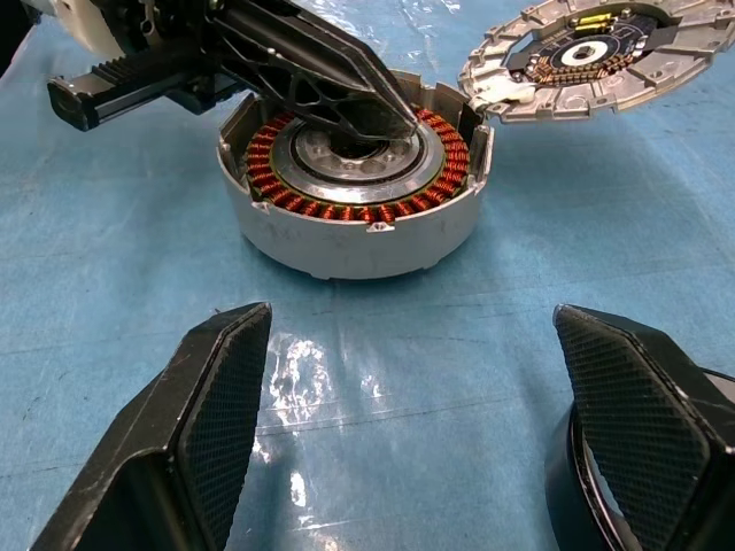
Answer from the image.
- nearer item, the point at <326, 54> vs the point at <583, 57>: the point at <326, 54>
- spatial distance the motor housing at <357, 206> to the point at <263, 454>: 73 mm
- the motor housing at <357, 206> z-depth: 135 mm
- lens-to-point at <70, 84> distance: 127 mm
